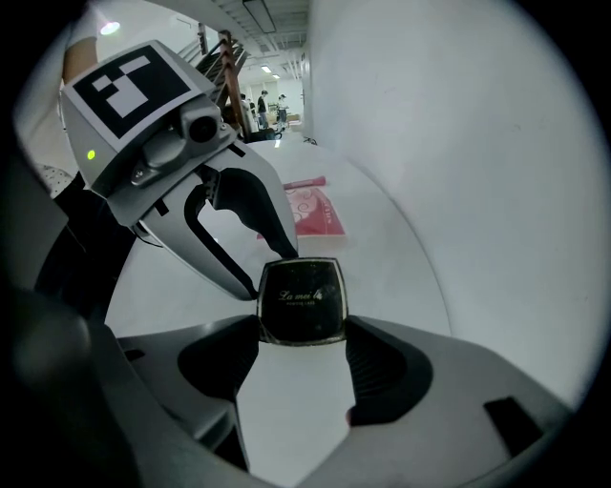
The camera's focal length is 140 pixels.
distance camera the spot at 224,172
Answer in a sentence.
I'd say 9.3 centimetres.
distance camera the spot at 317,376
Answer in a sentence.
I'd say 9.8 centimetres.
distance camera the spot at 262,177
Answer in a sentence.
I'd say 11.0 centimetres.
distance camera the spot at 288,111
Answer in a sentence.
I'd say 281.9 centimetres.
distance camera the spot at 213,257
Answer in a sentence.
I'd say 8.3 centimetres.
